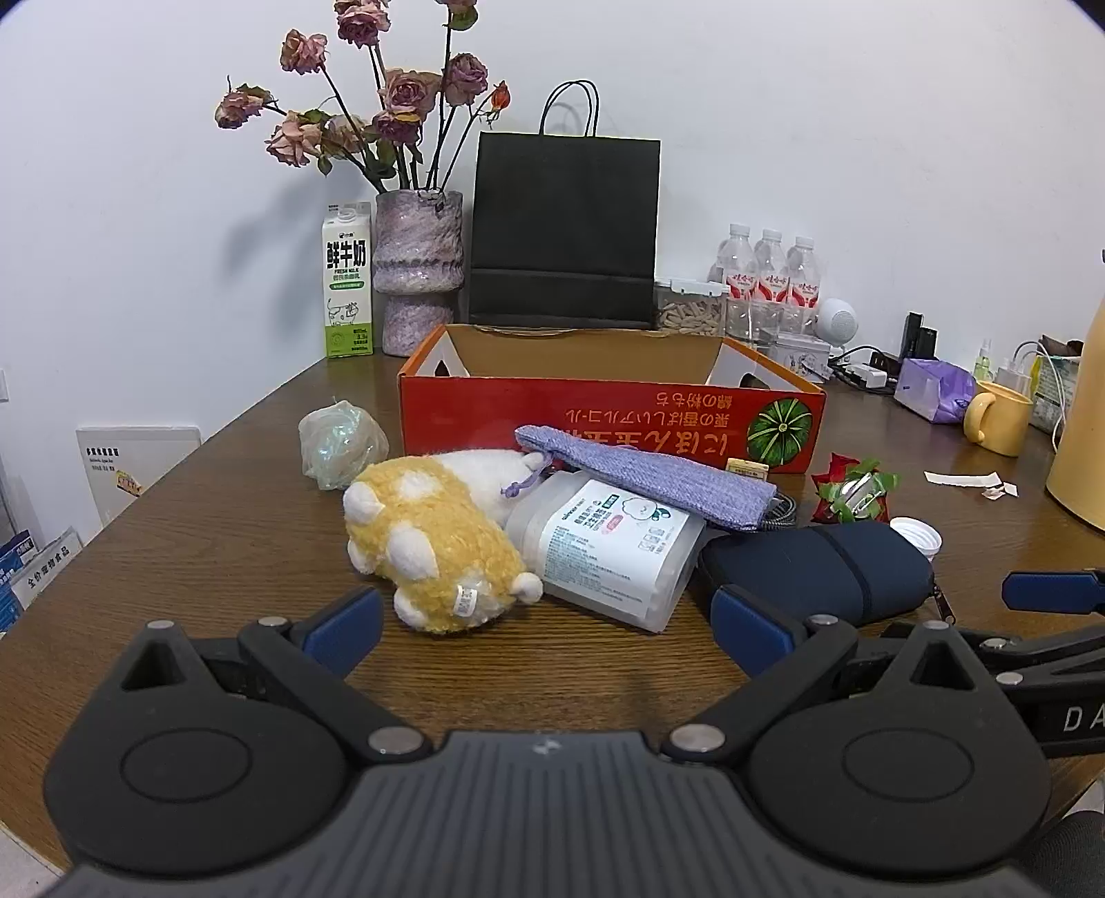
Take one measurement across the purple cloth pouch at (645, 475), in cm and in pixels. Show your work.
Actual span ≈ 14.5 cm
Edge pixels: (515, 437), (765, 510)
Span in the image = √((765 − 515)² + (510 − 437)²) = 260 px
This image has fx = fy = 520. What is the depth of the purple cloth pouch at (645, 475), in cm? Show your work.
Depth = focal length × actual span ÷ span in the image = 520 × 14.5 ÷ 260 = 29.0 cm
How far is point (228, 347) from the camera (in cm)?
80.6
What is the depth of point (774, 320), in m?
0.746
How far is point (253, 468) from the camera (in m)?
0.367
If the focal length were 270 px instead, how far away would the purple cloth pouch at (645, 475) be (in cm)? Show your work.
Depth = focal length × actual span ÷ span in the image = 270 × 14.5 ÷ 260 = 15.1 cm
